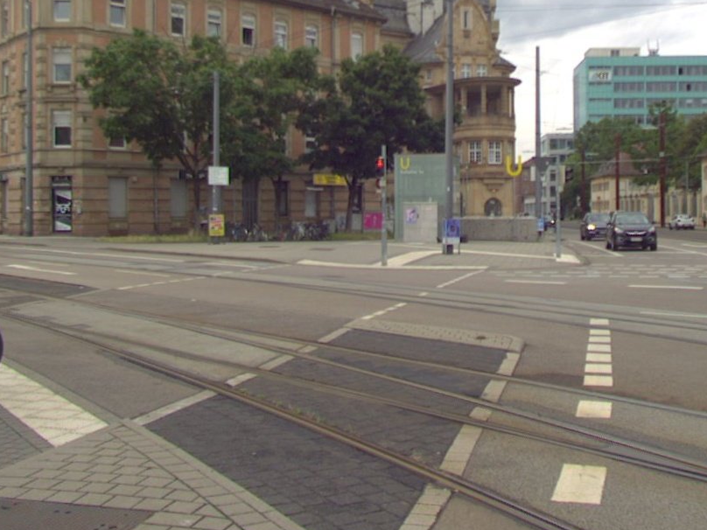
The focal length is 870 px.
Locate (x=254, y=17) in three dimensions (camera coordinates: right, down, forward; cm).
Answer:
(-655, -1590, 5703)

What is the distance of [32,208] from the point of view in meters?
50.6

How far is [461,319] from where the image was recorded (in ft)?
39.5

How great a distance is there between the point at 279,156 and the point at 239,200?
8.87 m

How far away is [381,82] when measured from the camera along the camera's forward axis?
50.7m

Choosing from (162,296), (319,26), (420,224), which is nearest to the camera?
(162,296)

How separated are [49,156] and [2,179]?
6216mm

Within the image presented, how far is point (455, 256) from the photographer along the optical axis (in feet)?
99.1

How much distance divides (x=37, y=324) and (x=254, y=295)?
4.69 metres

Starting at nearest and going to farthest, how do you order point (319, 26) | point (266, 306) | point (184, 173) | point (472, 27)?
point (266, 306) < point (184, 173) < point (319, 26) < point (472, 27)

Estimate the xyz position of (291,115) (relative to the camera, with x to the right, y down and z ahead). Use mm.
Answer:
(-3688, -8716, 51978)

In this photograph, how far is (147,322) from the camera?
40.0 ft

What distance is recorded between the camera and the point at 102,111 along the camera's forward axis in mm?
50400

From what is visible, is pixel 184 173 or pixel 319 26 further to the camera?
pixel 319 26

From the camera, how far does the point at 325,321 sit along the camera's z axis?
11696 mm

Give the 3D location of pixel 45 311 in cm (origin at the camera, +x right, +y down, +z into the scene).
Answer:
(-464, 67, 1348)

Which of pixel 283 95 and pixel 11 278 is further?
pixel 283 95

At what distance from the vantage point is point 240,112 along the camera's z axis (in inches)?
1799

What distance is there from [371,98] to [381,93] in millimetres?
660

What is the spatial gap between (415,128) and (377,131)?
3505 millimetres

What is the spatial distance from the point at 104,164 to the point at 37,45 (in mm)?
7497

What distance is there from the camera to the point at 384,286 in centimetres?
1802
